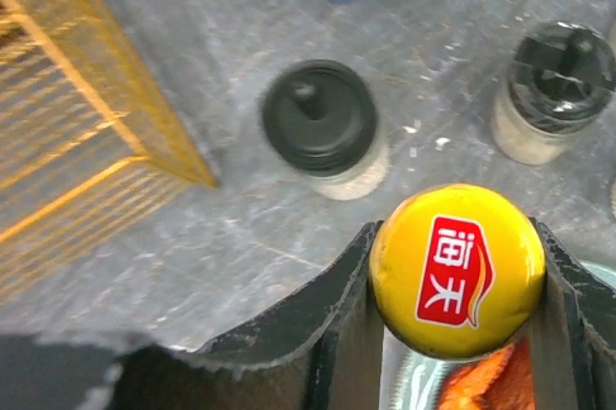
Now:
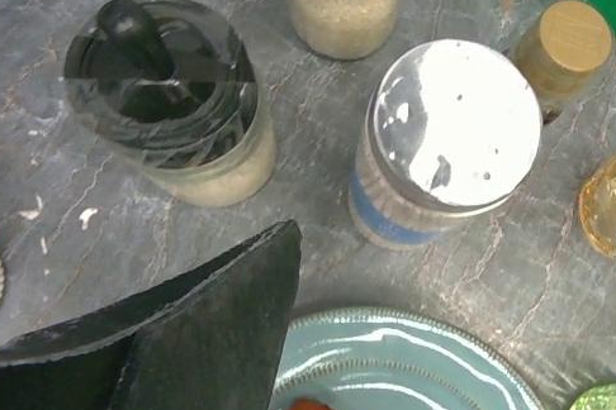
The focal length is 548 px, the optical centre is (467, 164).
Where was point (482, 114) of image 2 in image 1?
out of view
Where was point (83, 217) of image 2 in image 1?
[439, 141]
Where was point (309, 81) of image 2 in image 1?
hidden
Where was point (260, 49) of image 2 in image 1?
hidden
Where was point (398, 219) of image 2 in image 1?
out of view
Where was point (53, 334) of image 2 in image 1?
on the gripper
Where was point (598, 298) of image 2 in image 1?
out of view
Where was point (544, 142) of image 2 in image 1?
out of view
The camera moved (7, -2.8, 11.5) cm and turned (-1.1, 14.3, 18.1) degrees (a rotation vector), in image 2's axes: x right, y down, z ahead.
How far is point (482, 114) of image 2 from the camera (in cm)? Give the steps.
Match in image 1: out of view, so can't triangulate
Depth by eye ~ 17.8 cm
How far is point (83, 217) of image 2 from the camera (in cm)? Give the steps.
Match in image 1: (439, 141)
Lens distortion: small
Corrected for the turn = (439, 141) rotated by (1.1, -14.3, -18.1) degrees = (291, 162)
Parallax in x = 291 - 83 = 208 px
Pixels from centre = 291 - 467 = -176 px
Depth = (focal length * move right - pixels from centre * move ahead) / parallax = (548 * 7 - (-176) * 11.5) / 208 = (3836 - (-2024)) / 208 = 5860 / 208 = 28.2 cm
